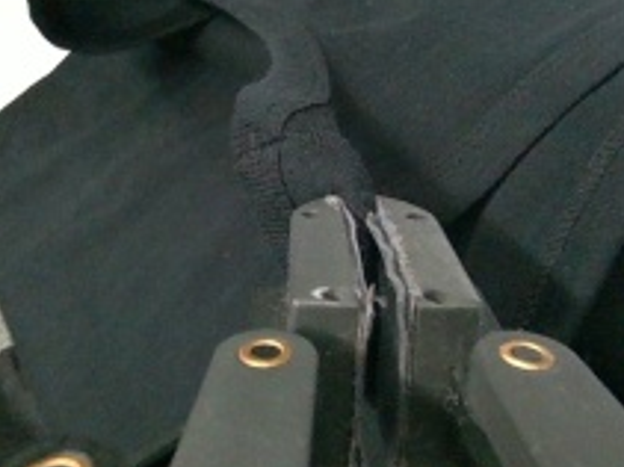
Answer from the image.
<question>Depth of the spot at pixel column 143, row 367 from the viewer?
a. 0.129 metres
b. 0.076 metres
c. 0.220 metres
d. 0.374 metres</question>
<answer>c.</answer>
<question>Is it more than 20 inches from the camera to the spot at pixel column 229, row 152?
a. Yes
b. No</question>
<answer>b.</answer>
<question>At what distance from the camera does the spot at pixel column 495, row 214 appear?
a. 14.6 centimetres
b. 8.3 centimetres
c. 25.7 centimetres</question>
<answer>a.</answer>
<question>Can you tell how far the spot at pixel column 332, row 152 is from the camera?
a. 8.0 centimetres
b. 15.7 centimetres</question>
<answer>b.</answer>
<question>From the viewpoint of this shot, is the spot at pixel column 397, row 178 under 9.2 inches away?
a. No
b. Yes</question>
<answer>b.</answer>
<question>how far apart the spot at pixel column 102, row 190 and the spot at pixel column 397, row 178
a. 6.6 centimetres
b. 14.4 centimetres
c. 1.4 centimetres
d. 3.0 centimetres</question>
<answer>b.</answer>
